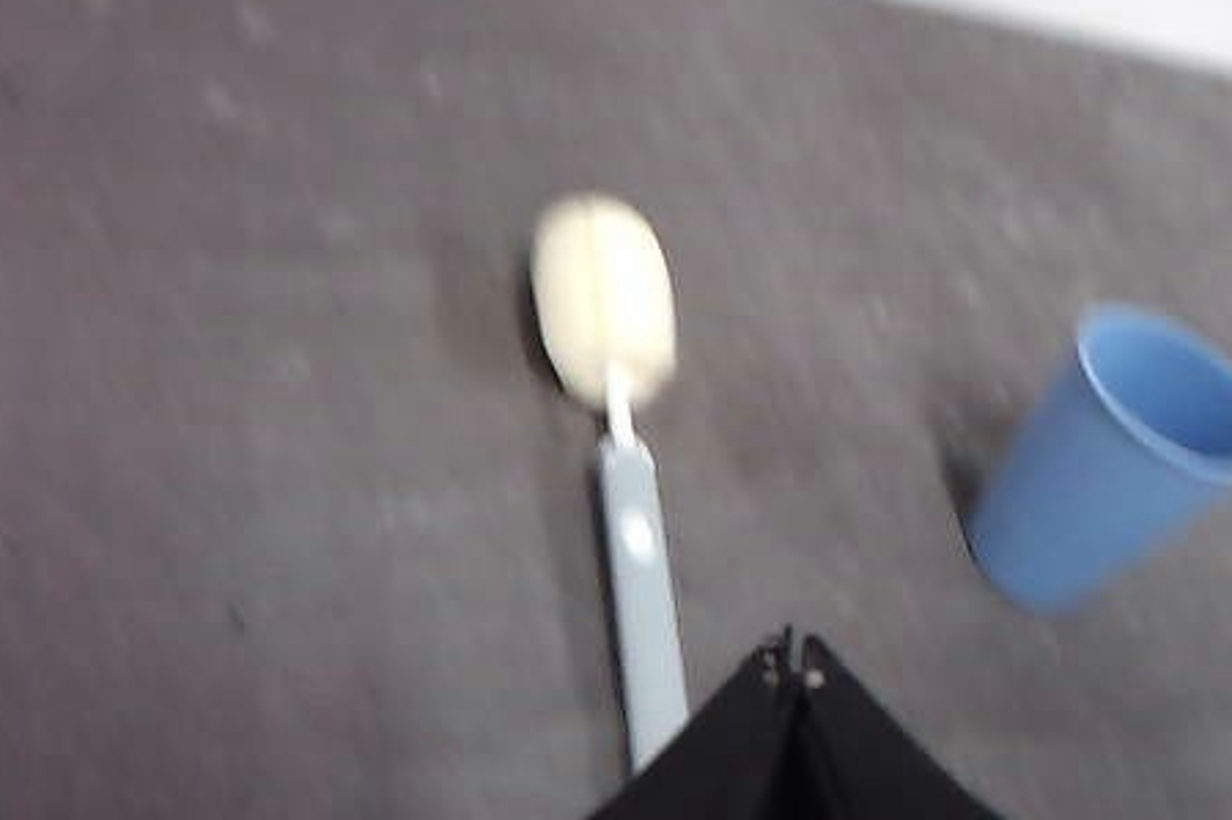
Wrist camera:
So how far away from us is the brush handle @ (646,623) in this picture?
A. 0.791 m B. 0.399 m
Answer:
B
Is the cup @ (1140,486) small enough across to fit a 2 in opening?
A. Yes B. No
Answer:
B
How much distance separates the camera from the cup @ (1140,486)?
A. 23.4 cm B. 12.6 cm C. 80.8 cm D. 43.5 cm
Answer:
D
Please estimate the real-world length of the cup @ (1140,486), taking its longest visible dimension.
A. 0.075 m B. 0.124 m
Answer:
B
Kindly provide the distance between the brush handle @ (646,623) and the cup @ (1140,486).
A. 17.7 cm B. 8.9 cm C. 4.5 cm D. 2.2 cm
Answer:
A
